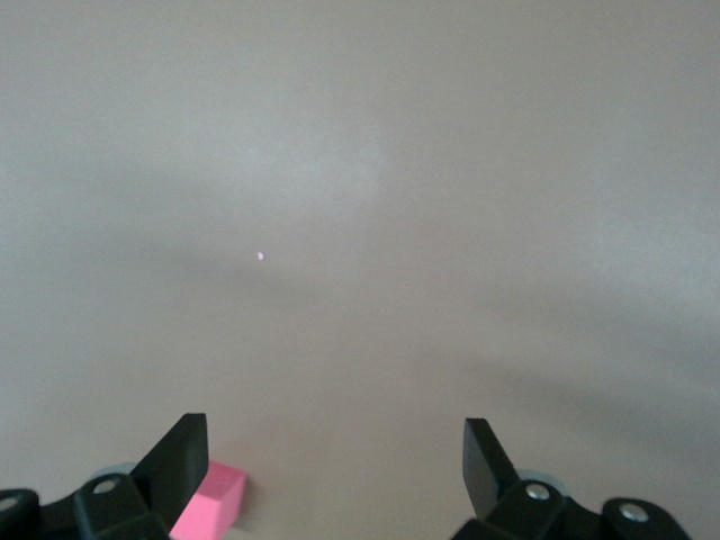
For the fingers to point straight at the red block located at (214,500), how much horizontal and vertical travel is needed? I'd say 14.4 centimeters to the left and 19.5 centimeters down.
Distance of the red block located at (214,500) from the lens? Somewhere near 44.7 centimeters.
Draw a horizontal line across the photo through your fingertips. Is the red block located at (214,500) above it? No.
